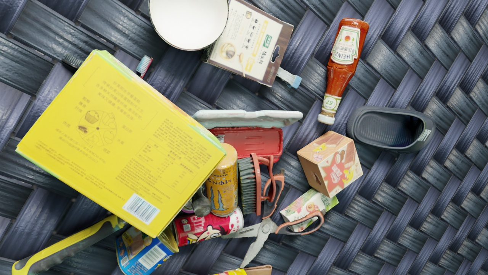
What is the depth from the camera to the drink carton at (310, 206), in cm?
76.8
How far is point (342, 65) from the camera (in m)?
0.666
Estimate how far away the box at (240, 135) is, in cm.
63.3
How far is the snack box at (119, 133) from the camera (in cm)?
46.8
